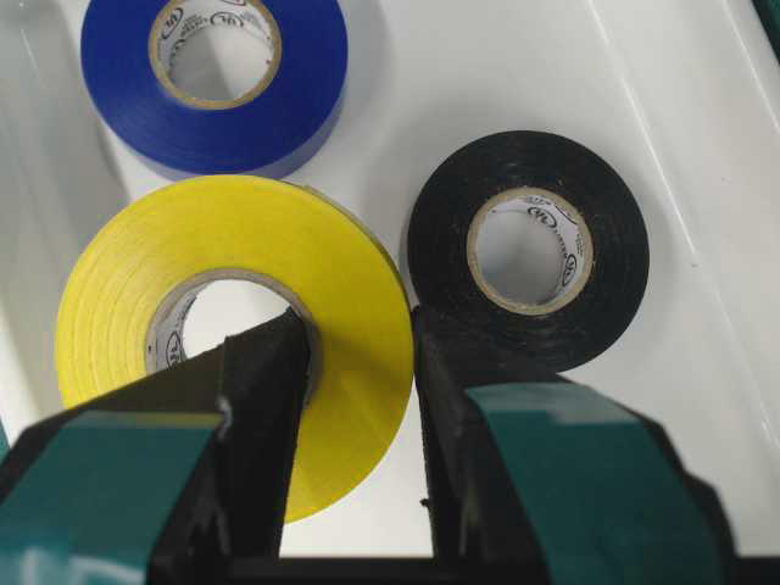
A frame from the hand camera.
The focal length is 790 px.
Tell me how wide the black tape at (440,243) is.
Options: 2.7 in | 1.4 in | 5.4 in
2.7 in
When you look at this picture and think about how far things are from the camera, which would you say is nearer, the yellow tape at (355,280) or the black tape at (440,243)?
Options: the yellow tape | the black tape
the yellow tape
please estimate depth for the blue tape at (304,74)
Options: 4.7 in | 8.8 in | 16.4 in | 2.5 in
8.8 in
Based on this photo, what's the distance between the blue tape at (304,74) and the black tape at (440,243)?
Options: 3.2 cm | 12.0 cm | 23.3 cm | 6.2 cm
6.2 cm
